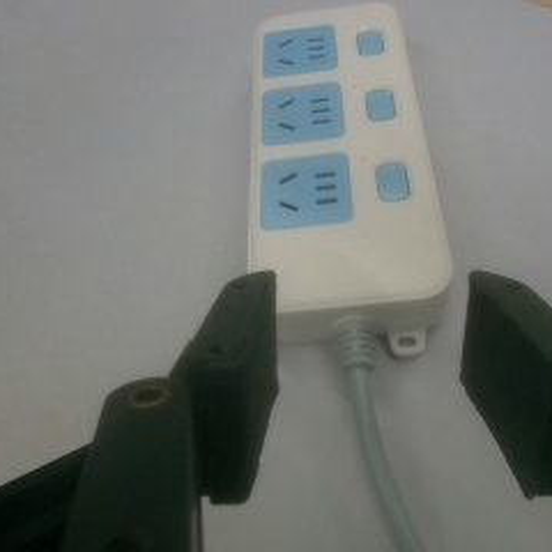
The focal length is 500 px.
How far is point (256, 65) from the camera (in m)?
0.233
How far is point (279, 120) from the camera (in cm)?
21.2
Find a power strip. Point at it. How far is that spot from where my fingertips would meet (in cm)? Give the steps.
Where the fingertips would meet: pixel (367, 305), depth ≈ 11.2 cm
Power strip: pixel (348, 235), depth ≈ 17.9 cm
Ahead = object depth − fingertip depth = 17.9 − 11.2 = 6.7 cm
Right of the fingertips ≈ -0.2 cm
Down from the fingertips ≈ -2.1 cm
Straight-line distance = √(ahead² + right² + down²) = √(6.7² + (-0.2)² + (-2.1)²) = 7.0 cm
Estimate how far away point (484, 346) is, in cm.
9.0
